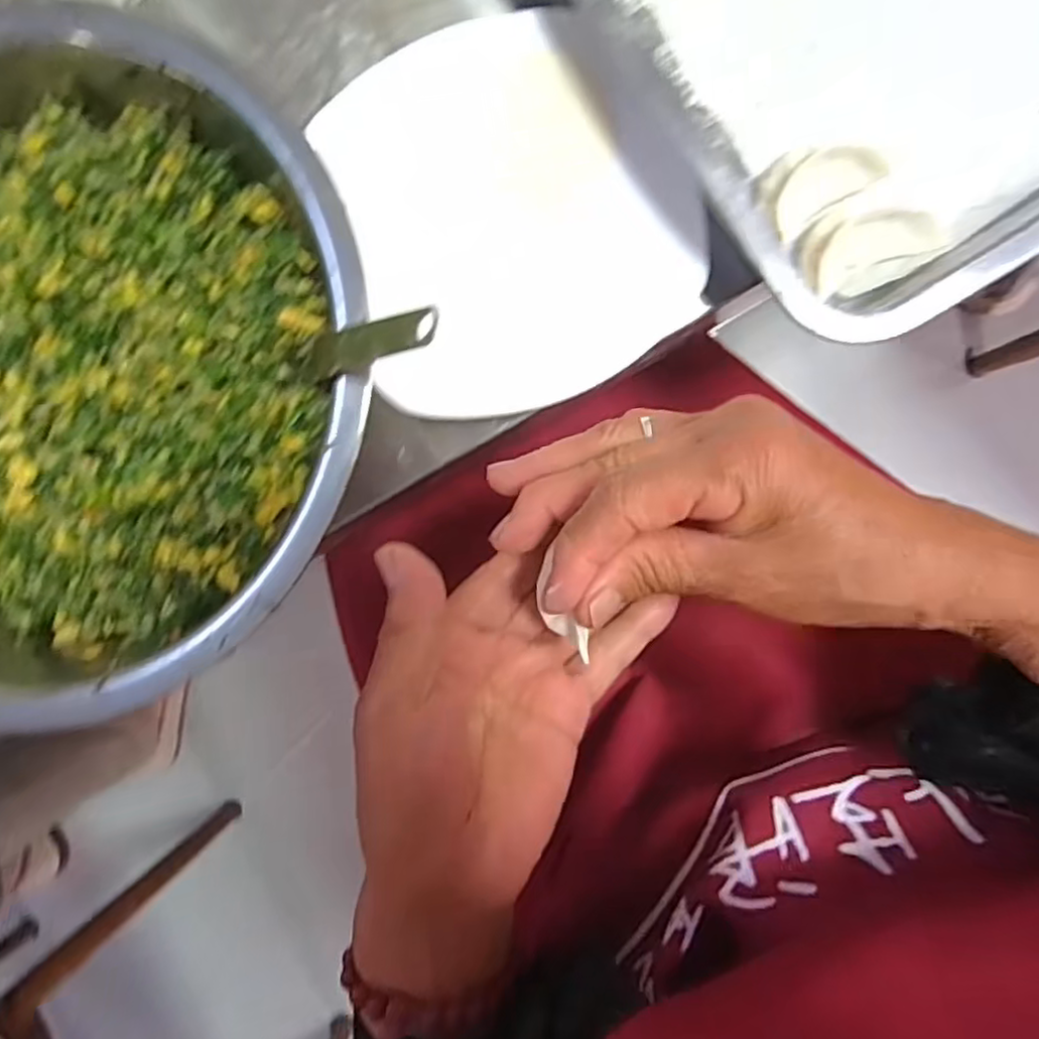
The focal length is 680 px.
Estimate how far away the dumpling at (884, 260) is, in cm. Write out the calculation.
Opposite edges: (810, 282), (944, 229)
True span ≈ 6.4 cm
Span in the image = √((944 - 810)² + (282 - 229)²) = 144 px
Distance = focal length × true span / span in the image = 680 × 6.4 / 144 = 30.2 cm
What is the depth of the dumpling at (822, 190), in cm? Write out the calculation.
Opposite edges: (772, 225), (877, 153)
True span ≈ 5.7 cm
Span in the image = √((877 - 772)² + (225 - 153)²) = 127 px
Distance = focal length × true span / span in the image = 680 × 5.7 / 127 = 30.5 cm
